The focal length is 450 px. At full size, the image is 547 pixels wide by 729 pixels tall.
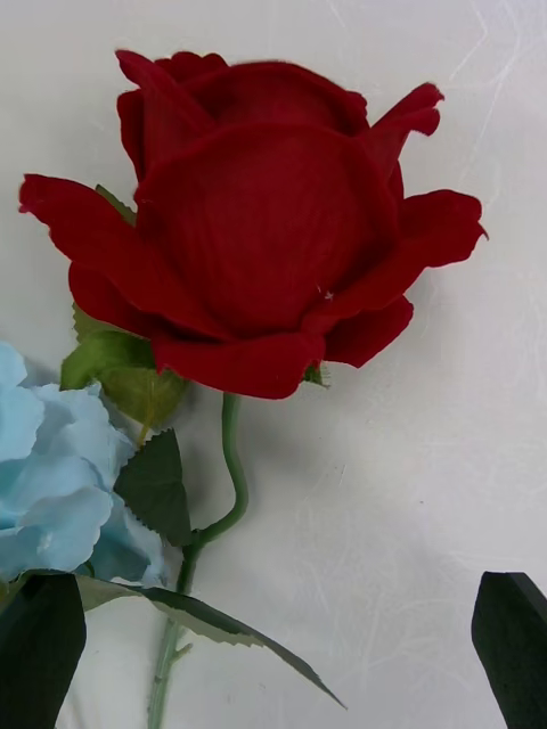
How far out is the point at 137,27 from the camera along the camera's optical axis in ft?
0.419

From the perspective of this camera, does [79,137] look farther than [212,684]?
No

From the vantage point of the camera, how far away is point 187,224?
7.2 cm

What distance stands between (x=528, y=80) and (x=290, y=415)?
0.118 meters

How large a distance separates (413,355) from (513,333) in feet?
0.101

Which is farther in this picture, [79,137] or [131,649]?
[131,649]

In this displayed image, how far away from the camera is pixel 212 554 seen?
0.168 metres

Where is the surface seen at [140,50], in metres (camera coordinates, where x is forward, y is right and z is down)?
(0.129, -0.037, -0.092)

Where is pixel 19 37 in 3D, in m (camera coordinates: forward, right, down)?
(0.132, -0.074, -0.098)

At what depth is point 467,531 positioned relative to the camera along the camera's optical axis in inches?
6.09

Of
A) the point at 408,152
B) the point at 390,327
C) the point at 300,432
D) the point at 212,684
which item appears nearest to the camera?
the point at 390,327

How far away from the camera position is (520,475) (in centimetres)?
14.8

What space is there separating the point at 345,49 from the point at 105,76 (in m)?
0.071

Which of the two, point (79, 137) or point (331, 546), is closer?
point (79, 137)

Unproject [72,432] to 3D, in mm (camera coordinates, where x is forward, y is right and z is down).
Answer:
(125, -55, 19)

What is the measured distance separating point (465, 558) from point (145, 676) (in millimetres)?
139

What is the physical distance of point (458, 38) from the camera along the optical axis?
0.394 ft

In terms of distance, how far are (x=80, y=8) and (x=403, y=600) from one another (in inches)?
8.67

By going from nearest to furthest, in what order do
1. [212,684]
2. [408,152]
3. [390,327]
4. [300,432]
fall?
[390,327]
[408,152]
[300,432]
[212,684]

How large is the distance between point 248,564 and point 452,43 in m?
0.178

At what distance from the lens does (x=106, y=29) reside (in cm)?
12.9

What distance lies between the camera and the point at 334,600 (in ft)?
0.548

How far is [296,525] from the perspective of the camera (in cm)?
16.1
